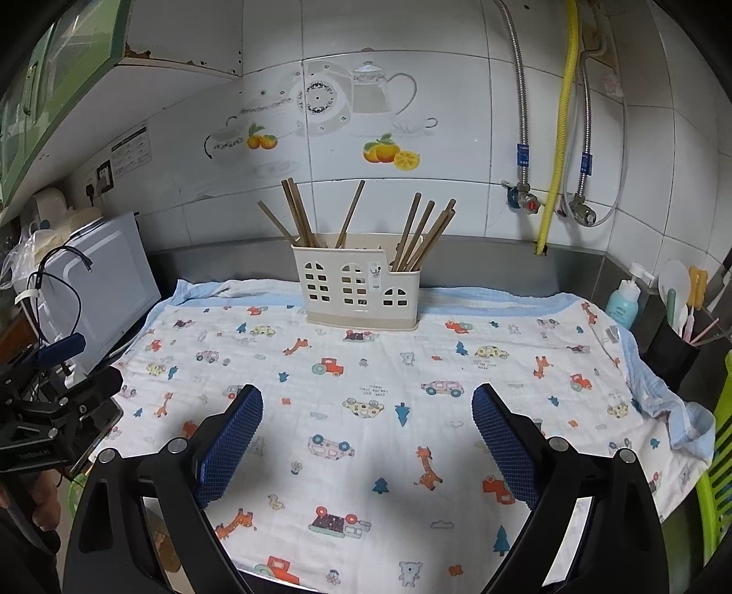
Q1. Estimate the distance between the camera and the cream plastic utensil holder. Give it in cm.
A1. 42.7 centimetres

Q2. I'm curious how wide the cream plastic utensil holder is. Give it in cm.
A2. 18.9 centimetres

Q3. Give the depth of the printed cloth relative to the camera. Give it in cm.
A3. 25.4 centimetres

Q4. How far from the printed cloth at column 367, row 481 is the cream plastic utensil holder at column 349, row 285? Give it in cm.
A4. 27.7 centimetres

